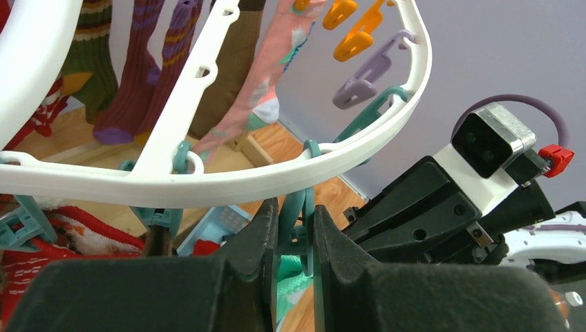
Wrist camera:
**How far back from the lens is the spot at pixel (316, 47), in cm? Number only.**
76.4

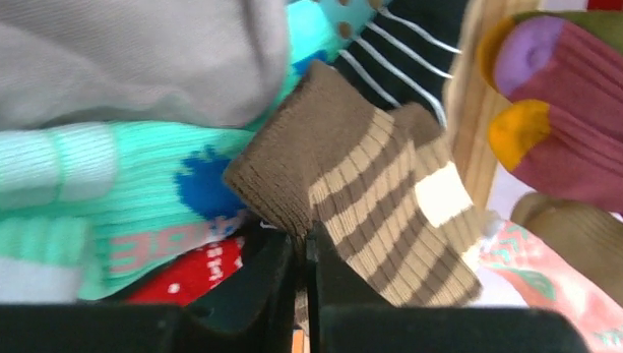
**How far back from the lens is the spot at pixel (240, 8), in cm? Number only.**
13.8

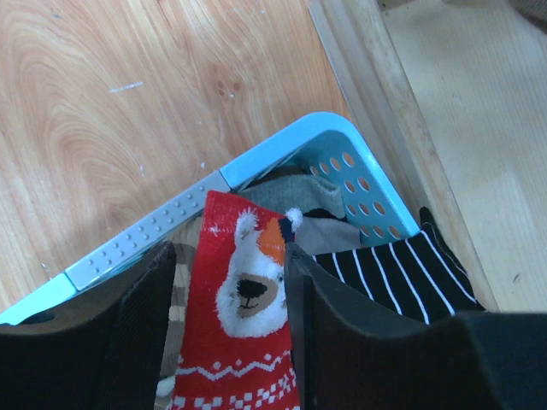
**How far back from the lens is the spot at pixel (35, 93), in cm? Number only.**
22.2

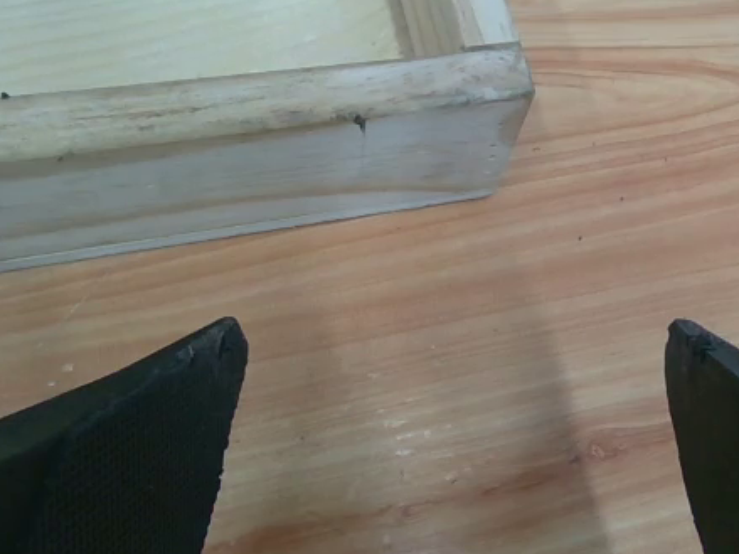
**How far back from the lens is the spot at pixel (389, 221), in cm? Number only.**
21.8

